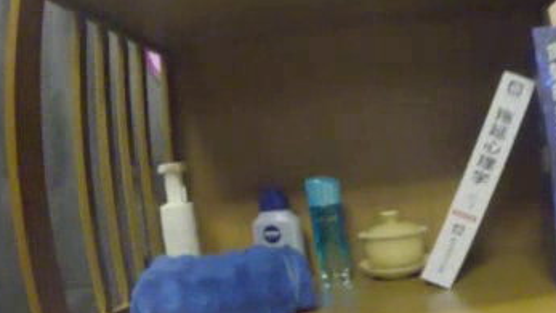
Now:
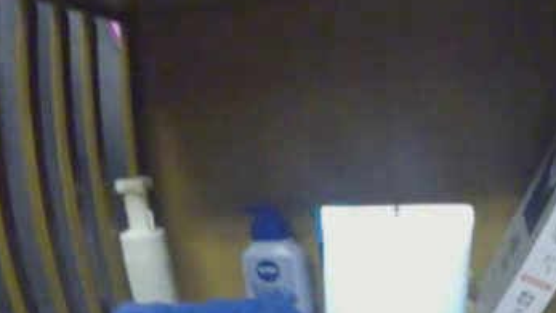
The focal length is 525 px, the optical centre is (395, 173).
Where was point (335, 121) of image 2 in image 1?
[321, 121]
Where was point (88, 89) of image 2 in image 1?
[139, 97]
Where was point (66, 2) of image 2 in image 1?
[127, 37]
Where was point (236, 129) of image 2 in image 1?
[247, 130]
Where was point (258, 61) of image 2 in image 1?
[263, 80]
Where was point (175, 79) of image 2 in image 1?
[201, 95]
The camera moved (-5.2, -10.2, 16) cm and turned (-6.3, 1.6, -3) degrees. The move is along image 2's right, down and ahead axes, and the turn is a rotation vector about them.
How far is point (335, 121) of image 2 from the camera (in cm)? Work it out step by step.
In image 1: (321, 121)
Lens distortion: too large to triangulate
Depth by eye ≈ 52.3 cm
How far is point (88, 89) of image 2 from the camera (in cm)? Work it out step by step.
In image 1: (139, 97)
Lens distortion: too large to triangulate
Depth by eye ≈ 40.4 cm
